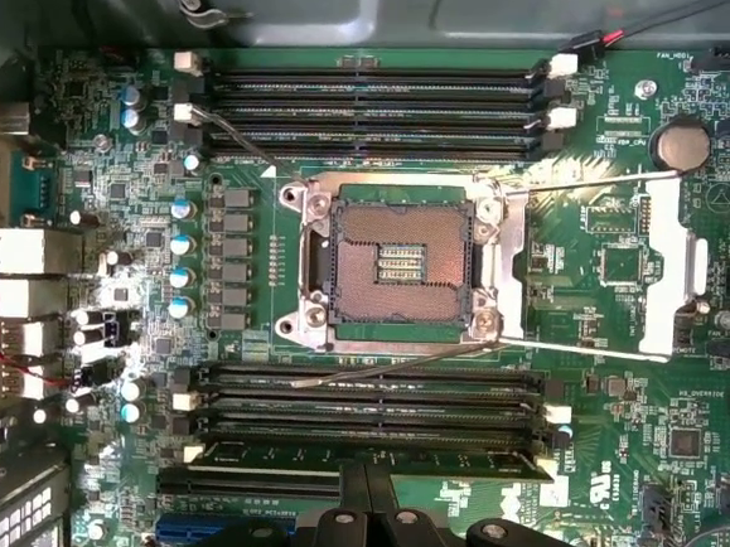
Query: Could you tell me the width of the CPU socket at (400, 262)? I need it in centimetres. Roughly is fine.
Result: 9 centimetres
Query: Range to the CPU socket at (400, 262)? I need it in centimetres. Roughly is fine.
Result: 21 centimetres or so.
